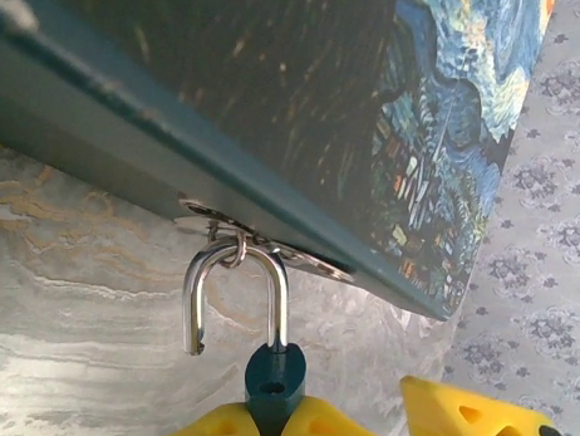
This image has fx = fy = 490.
The surface at (x=349, y=411) lies at roughly 337 millimetres from the camera.
The real-world distance between the surface at (x=70, y=221) and the surface at (x=515, y=206) is approximately 621 millimetres.
The surface at (x=183, y=352) sits 168 millimetres from the camera.
